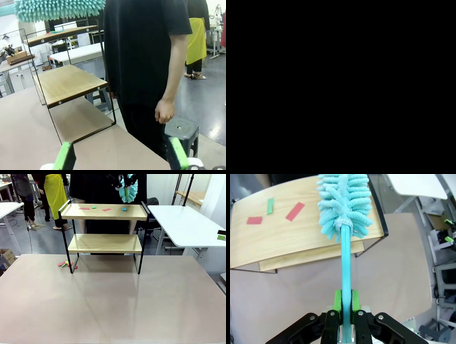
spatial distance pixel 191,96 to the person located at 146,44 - 1.92m
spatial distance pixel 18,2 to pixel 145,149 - 0.57m
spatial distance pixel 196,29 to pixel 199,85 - 0.86m
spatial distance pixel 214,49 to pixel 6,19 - 6.21m
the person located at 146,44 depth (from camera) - 0.63m
